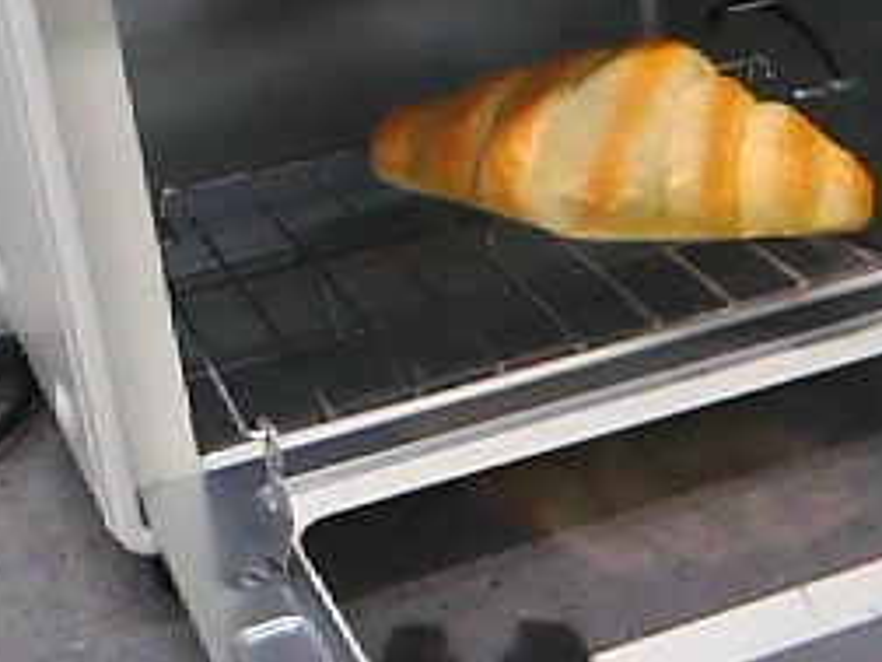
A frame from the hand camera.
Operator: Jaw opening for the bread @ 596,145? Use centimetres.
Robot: about 5.7cm
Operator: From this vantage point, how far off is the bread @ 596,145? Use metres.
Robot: about 0.481m
